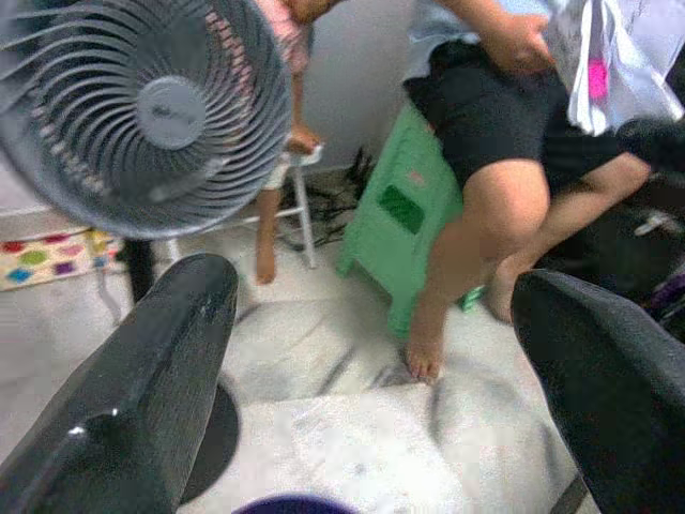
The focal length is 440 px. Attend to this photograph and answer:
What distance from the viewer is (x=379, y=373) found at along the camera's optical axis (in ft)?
3.474

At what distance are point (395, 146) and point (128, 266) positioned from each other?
2.359 feet

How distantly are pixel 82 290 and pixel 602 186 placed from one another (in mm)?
1240

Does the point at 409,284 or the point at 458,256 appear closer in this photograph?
the point at 458,256

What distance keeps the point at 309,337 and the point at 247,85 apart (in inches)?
29.60

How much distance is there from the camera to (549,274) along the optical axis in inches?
3.65

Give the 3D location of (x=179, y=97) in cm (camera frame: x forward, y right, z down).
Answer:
(39.4, -15.2, -14.7)

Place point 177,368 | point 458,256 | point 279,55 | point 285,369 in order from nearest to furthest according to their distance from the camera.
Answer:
1. point 177,368
2. point 279,55
3. point 458,256
4. point 285,369

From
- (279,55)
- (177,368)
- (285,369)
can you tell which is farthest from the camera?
(285,369)

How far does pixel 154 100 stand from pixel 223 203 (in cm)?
12.5

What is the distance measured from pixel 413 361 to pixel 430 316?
136mm

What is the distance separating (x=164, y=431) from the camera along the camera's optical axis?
0.211 ft

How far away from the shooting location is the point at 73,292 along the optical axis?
1026 mm

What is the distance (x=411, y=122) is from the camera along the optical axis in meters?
1.035

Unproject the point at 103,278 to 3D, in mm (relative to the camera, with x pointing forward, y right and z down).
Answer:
(1081, -605, 50)

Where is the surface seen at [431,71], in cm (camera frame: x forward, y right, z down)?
(89.7, 17.8, -38.9)

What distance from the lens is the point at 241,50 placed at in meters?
0.421

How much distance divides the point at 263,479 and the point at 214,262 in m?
0.838

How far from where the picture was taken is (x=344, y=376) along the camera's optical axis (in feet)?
3.369

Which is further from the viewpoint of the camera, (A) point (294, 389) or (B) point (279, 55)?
(A) point (294, 389)

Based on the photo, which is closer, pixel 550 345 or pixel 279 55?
pixel 550 345

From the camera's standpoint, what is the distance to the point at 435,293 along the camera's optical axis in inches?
39.02

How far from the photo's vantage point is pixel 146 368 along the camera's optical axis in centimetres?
6.0
